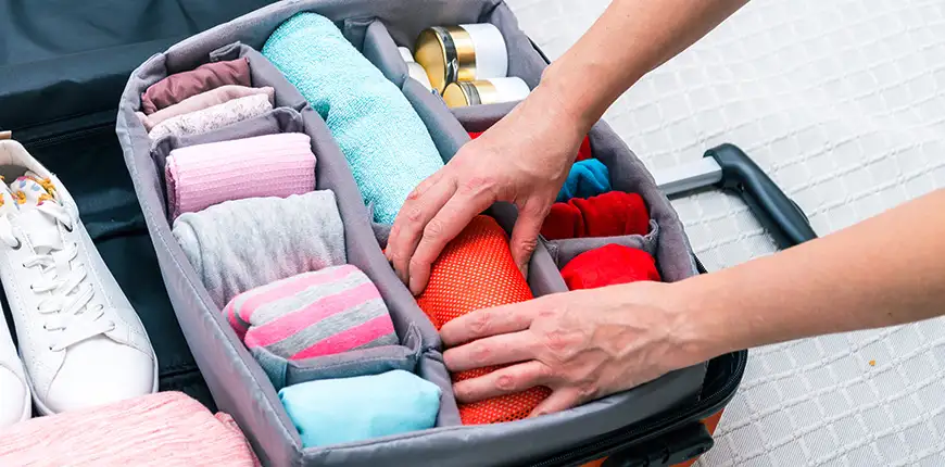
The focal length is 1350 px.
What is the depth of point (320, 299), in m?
0.925
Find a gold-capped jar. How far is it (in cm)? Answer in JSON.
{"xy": [462, 53], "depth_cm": 117.2}
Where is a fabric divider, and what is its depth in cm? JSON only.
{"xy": [355, 219], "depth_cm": 99.5}
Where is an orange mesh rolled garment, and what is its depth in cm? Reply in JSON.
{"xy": [471, 291], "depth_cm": 95.4}
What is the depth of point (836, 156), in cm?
132.8
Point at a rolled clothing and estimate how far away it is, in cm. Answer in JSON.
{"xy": [356, 111], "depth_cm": 107.8}
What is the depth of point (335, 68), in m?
1.105
